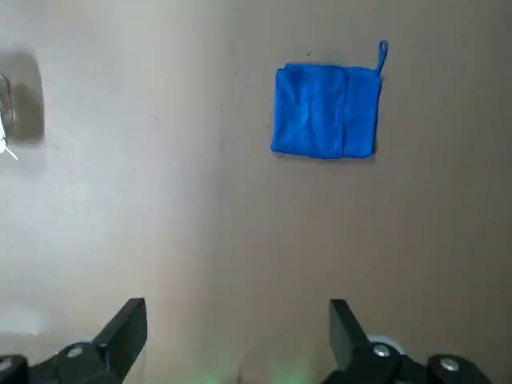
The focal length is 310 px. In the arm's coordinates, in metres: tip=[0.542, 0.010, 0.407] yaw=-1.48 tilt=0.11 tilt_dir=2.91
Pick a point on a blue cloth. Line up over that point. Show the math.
Blue cloth: at (326, 103)
Spot straight below the gripper: (260, 174)
Offset right in the picture: about 0.106 m
Offset up in the picture: about 0.119 m
Picture right, in the arm's axes = (cos(yaw), sin(yaw)) = (cos(-1.48), sin(-1.48)) = (0.091, -0.996)
Picture up, in the arm's axes = (-sin(yaw), cos(yaw)) = (0.996, 0.091)
Move = offset right * picture right + offset up * picture up = 0.106 * (0.091, -0.996) + 0.119 * (0.996, 0.091) = (0.128, -0.095) m
Target = tip + move = (0.542, 0.010) + (0.128, -0.095) = (0.670, -0.085) m
Length of the move = sqrt(0.128^2 + (-0.095)^2) = 0.159 m
Lined up before moving (within 0.02 m)? 0.159 >= 0.02, so no
